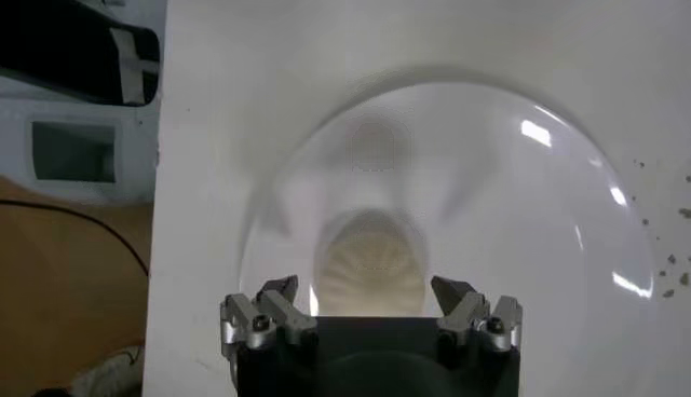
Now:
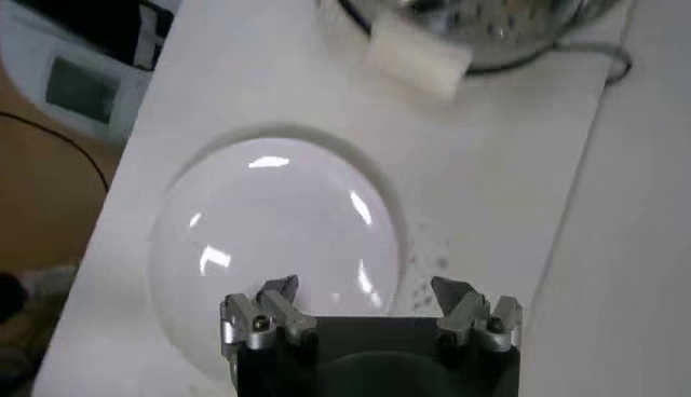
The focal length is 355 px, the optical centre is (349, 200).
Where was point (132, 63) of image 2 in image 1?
[122, 102]
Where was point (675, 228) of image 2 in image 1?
out of view
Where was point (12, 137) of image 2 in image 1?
[15, 232]
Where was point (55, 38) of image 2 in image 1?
[26, 101]
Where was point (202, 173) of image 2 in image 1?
[292, 190]
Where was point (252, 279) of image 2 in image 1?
hidden
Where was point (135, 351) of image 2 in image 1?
out of view
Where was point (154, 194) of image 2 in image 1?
[222, 248]
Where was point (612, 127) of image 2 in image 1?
out of view
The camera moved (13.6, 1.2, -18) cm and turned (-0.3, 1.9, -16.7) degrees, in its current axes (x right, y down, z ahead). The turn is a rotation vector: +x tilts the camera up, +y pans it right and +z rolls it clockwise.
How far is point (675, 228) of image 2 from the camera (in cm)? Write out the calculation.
Match in image 1: out of view, so can't triangulate
Depth ≈ 52.6 cm
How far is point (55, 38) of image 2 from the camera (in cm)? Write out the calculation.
Match in image 1: (26, 101)
Lens distortion: small
Corrected for the turn = (26, 101) rotated by (0.3, -1.9, 16.7) degrees = (48, 3)
Disparity in y = 3 − 38 = -35 px
Pixels from centre = 3 − 200 = -197 px
Depth = (focal length × move down − pixels from centre × move ahead) / disparity = (355 × 1.2 − (-197) × (-18)) / (-35) = (426 − 3546) / (-35) = -3120 / (-35) = 89.1 cm
